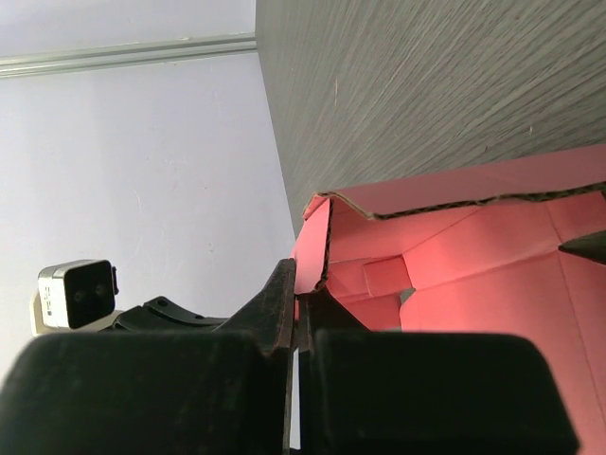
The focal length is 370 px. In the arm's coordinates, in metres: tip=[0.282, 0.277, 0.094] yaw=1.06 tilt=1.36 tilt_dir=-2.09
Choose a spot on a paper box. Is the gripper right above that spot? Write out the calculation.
Paper box: pixel (472, 242)
Where the gripper would land: (473, 241)
Error right in the image ≈ 0.000 m
Error up in the image ≈ -0.001 m
Image right, in the arm's axes = (cos(yaw), sin(yaw)) = (cos(1.06), sin(1.06)) = (0.489, 0.872)
Image up, in the arm's axes = (-sin(yaw), cos(yaw)) = (-0.872, 0.489)
Move = error right * image right + error up * image up = 0.000 * (0.489, 0.872) + (-0.001) * (-0.872, 0.489) = (0.001, 0.000) m
Goal = tip + move = (0.282, 0.277) + (0.001, 0.000) = (0.283, 0.277) m
Length of the move = sqrt(0.001^2 + 0.000^2) = 0.001 m
Lined up (within 0.02 m)? 0.001 < 0.02, so yes
